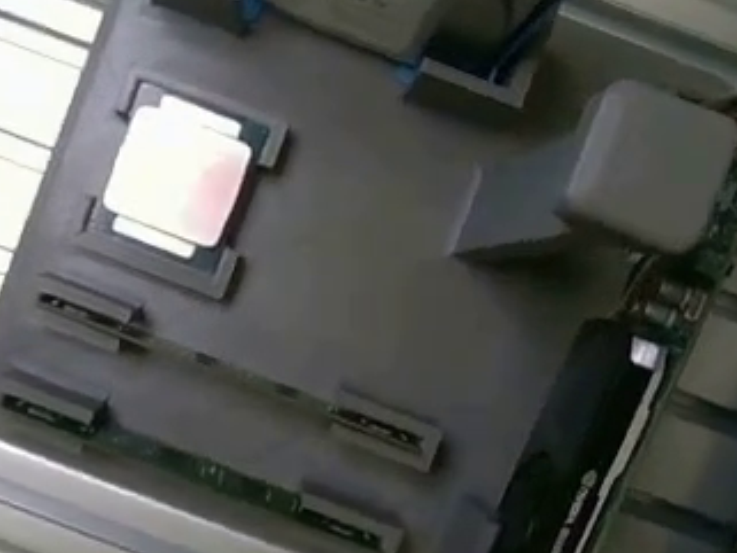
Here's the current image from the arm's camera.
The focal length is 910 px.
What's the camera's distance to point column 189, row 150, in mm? 303 mm
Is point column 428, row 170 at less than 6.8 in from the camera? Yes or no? no
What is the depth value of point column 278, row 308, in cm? 31.9 cm
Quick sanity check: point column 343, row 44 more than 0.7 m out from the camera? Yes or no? no
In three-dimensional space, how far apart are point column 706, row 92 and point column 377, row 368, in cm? 14.9 cm
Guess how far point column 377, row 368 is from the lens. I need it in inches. 12.7 in
